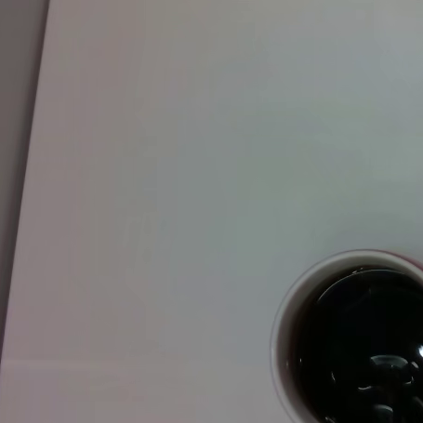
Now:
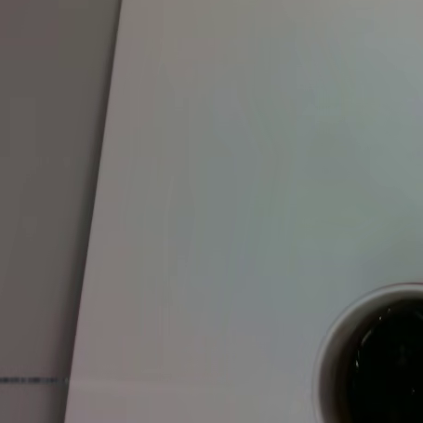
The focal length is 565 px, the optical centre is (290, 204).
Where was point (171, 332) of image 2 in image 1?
[124, 306]
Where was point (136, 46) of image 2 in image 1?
[87, 23]
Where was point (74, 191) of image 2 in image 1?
[22, 167]
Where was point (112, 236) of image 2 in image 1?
[63, 213]
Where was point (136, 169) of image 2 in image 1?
[87, 146]
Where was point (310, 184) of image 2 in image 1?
[262, 164]
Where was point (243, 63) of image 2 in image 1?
[197, 45]
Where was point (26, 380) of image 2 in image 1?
out of view
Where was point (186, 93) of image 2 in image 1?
[139, 72]
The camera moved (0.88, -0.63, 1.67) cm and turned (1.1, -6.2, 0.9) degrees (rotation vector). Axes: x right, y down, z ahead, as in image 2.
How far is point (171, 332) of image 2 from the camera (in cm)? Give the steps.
Same point in image 1: (124, 306)
Lens distortion: small
With the camera's turn undone = (124, 306) rotated by (-1.1, 6.2, -0.9) degrees = (190, 317)
Shift in x = 190 − 171 = 19 px
Pixels from centre = 190 − 290 = -100 px
Depth = (focal length × move right − pixels from centre × move ahead) ÷ shift = (565 × 0.88 − (-100) × 1.67) ÷ 19 = (497.2 − (-167)) ÷ 19 = 664.2 ÷ 19 = 35.0 cm
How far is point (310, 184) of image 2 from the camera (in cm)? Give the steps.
Same point in image 1: (262, 164)
Lens distortion: small
With the camera's turn undone = (262, 164) rotated by (-1.1, 6.2, -0.9) degrees = (323, 175)
Shift in x = 323 − 310 = 13 px
Pixels from centre = 323 − 290 = 33 px
Depth = (focal length × move right − pixels from centre × move ahead) ÷ shift = (565 × 0.88 − 33 × 1.67) ÷ 13 = (497.2 − 55.11) ÷ 13 = 442.09 ÷ 13 = 34.0 cm
